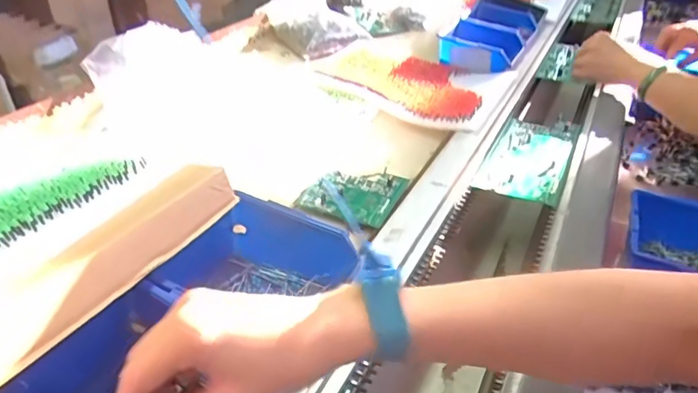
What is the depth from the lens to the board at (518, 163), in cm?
64.1
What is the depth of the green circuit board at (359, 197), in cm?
56.9
